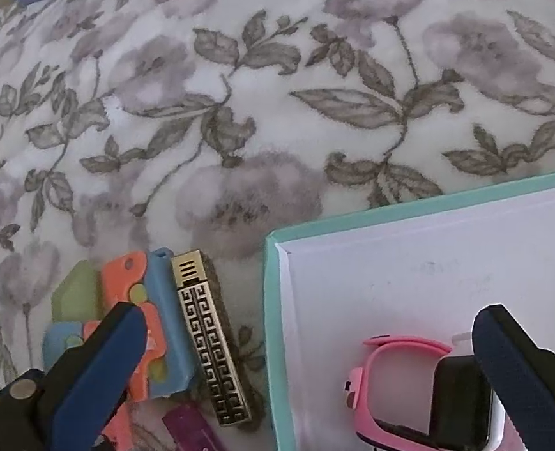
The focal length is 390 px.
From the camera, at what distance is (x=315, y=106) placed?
207 millimetres

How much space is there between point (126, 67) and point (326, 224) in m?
0.194

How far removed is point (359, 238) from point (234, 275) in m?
0.063

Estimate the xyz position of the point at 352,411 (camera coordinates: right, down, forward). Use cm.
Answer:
(3.1, 8.2, 15.7)

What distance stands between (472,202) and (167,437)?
0.183 meters

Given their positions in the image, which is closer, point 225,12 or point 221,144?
point 221,144

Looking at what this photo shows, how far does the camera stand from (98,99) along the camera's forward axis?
0.247 metres

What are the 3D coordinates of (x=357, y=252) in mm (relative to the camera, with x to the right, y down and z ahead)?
(36, 13, 176)

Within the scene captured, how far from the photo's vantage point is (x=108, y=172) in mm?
225

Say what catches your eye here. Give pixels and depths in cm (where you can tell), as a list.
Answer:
- teal-rimmed tray (509, 190): 14.7 cm
- pink watch (426, 398)

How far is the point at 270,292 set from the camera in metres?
0.154

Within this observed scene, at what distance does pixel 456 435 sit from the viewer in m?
0.116

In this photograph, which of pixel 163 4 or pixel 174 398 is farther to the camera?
pixel 163 4

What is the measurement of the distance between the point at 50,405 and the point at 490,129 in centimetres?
21.7

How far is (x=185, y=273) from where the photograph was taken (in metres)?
0.176

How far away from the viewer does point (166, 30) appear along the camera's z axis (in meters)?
0.253

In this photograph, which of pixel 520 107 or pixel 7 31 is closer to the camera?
pixel 520 107

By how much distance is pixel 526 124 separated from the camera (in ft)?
0.585
